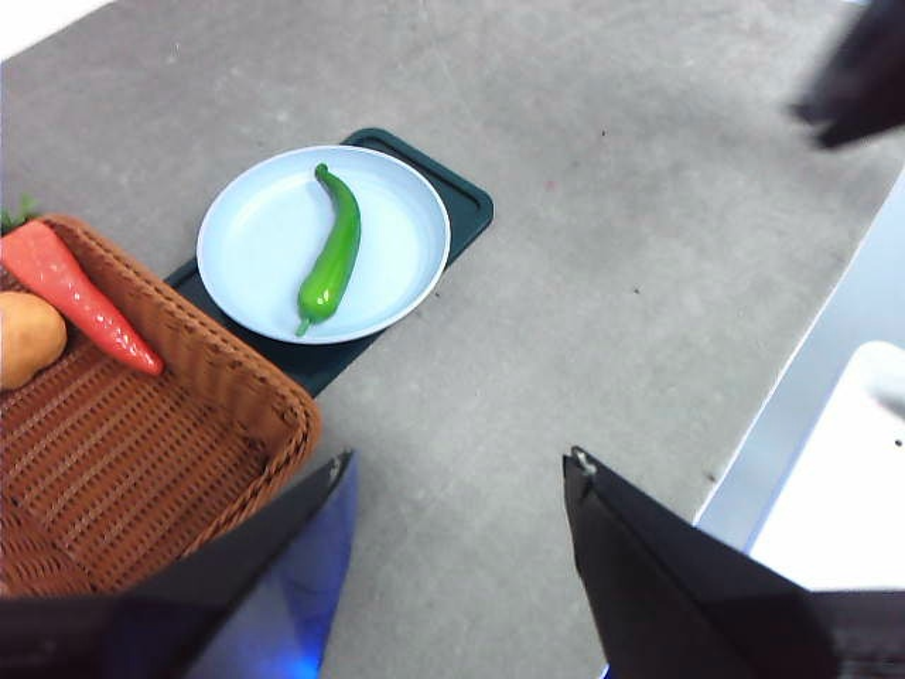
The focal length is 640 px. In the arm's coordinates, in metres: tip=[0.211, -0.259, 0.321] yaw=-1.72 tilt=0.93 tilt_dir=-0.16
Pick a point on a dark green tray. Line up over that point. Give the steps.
Dark green tray: pixel (313, 364)
Going straight down, the gripper lands at: (461, 662)
Offset right in the image ≈ -0.112 m
Offset up in the image ≈ 0.204 m
Image right, in the arm's axes = (cos(yaw), sin(yaw)) = (cos(-1.72), sin(-1.72)) = (-0.149, -0.989)
Image up, in the arm's axes = (-sin(yaw), cos(yaw)) = (0.989, -0.149)
Move = offset right × image right + offset up × image up = -0.112 × (-0.149, -0.989) + 0.204 × (0.989, -0.149) = (0.218, 0.080) m
Goal = tip + move = (0.211, -0.259) + (0.218, 0.080) = (0.429, -0.179) m
Length of the move = √(0.218² + 0.080²) = 0.232 m
Lined up before the move (within 0.02 m)? 0.232 ≥ 0.02, so no
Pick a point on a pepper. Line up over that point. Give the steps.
Pepper: pixel (36, 255)
Going straight down, the gripper lands at: (461, 662)
Offset right in the image ≈ -0.294 m
Offset up in the image ≈ 0.247 m
Image right, in the arm's axes = (cos(yaw), sin(yaw)) = (cos(-1.72), sin(-1.72)) = (-0.149, -0.989)
Image up, in the arm's axes = (-sin(yaw), cos(yaw)) = (0.989, -0.149)
Move = offset right × image right + offset up × image up = -0.294 × (-0.149, -0.989) + 0.247 × (0.989, -0.149) = (0.288, 0.254) m
Goal = tip + move = (0.211, -0.259) + (0.288, 0.254) = (0.499, -0.005) m
Length of the move = √(0.288² + 0.254²) = 0.384 m
Lined up before the move (within 0.02 m)? 0.384 ≥ 0.02, so no
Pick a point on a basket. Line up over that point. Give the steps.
Basket: pixel (130, 467)
Going straight down, the gripper lands at: (461, 662)
Offset right in the image ≈ -0.222 m
Offset up in the image ≈ 0.118 m
Image right, in the arm's axes = (cos(yaw), sin(yaw)) = (cos(-1.72), sin(-1.72)) = (-0.149, -0.989)
Image up, in the arm's axes = (-sin(yaw), cos(yaw)) = (0.989, -0.149)
Move = offset right × image right + offset up × image up = -0.222 × (-0.149, -0.989) + 0.118 × (0.989, -0.149) = (0.150, 0.202) m
Goal = tip + move = (0.211, -0.259) + (0.150, 0.202) = (0.361, -0.057) m
Length of the move = √(0.150² + 0.202²) = 0.252 m
Lined up before the move (within 0.02 m)? 0.252 ≥ 0.02, so no
